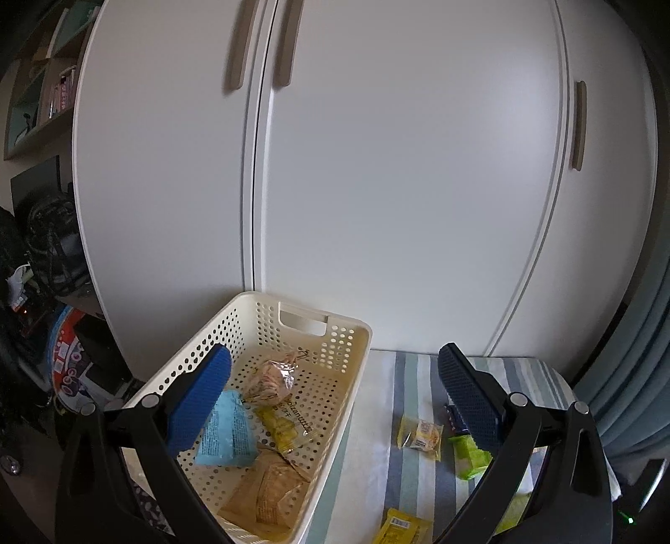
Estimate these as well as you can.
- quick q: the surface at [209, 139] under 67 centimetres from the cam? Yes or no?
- Yes.
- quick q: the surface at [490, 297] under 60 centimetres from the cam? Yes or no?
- Yes.
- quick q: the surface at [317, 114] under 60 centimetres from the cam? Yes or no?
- Yes.
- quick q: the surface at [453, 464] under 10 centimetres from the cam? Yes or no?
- No.
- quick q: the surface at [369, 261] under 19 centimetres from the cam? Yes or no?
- No.
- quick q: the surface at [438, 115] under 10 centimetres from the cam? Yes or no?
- No.
